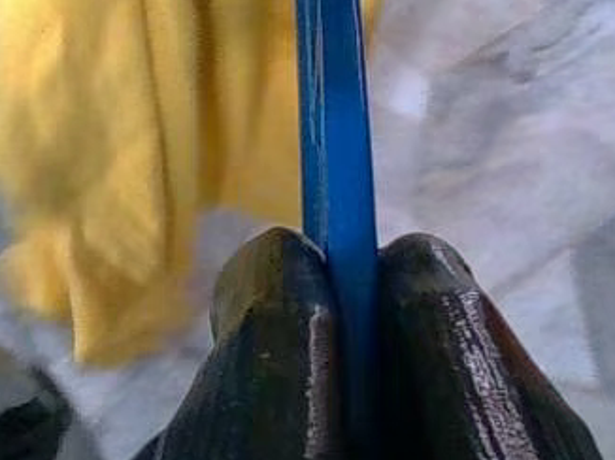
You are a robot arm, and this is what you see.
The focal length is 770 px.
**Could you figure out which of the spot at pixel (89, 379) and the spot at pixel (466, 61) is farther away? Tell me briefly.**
The spot at pixel (466, 61) is farther.

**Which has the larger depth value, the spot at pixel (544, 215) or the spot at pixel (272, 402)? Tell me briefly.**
The spot at pixel (544, 215) is farther.

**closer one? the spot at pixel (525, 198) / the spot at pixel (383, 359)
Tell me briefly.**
That's the spot at pixel (383, 359).

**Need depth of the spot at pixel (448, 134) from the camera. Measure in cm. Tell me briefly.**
93.0 centimetres from the camera.

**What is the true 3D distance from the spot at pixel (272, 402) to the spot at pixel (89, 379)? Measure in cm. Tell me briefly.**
They're about 83.3 centimetres apart.

